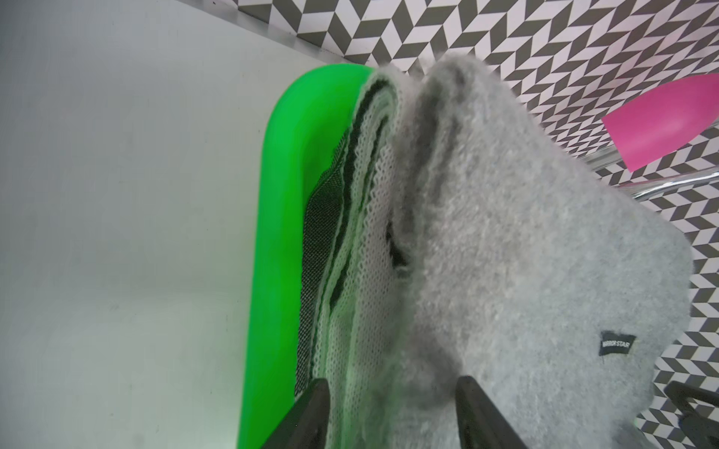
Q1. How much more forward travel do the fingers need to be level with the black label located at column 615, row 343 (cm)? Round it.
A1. 8 centimeters

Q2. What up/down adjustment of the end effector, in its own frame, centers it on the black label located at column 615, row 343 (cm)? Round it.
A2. down 9 centimeters

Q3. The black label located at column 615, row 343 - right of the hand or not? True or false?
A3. true

